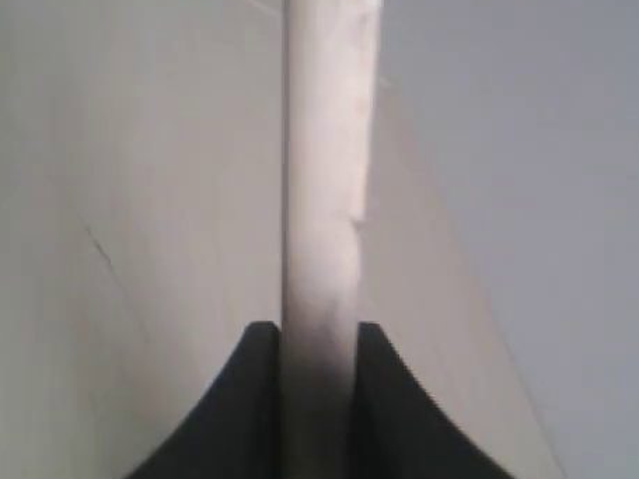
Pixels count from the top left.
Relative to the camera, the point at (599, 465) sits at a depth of 47.9 cm.
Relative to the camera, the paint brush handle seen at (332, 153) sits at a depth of 7.9 cm.
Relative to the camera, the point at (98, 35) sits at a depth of 41.7 cm.
